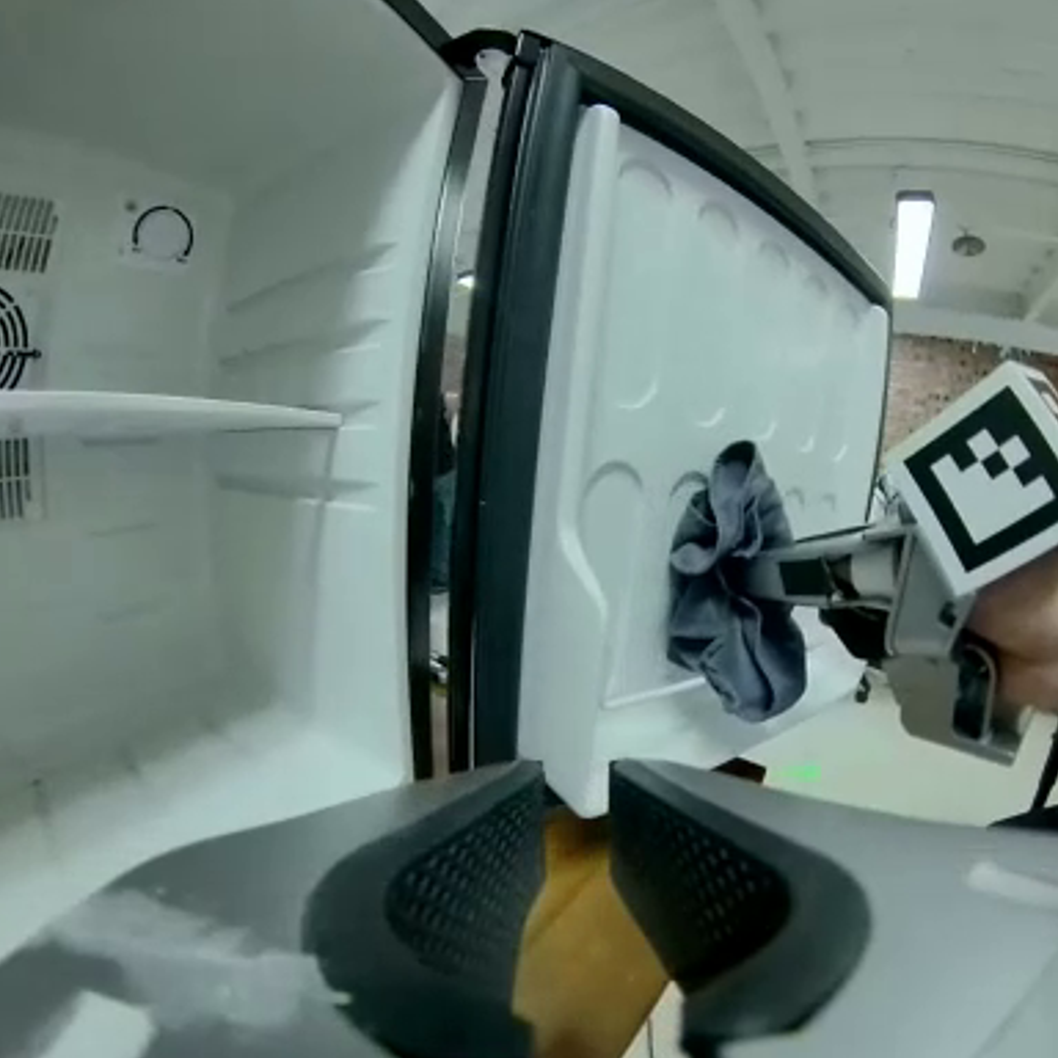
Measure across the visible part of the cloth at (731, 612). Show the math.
Real size ≈ 16.7 cm
Edges: (714, 461), (744, 719)
Size in pixels = √((744 - 714)² + (719 - 461)²) = 260 px
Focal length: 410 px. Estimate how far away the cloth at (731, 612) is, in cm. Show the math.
Distance = focal length × real size / size in pixels = 410 × 16.7 / 260 = 26.3 cm
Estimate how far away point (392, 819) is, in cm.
7.0
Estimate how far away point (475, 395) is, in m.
0.17
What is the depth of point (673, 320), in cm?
22.1
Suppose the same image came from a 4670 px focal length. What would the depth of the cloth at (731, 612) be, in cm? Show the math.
Distance = focal length × real size / size in pixels = 4670 × 16.7 / 260 = 300.0 cm
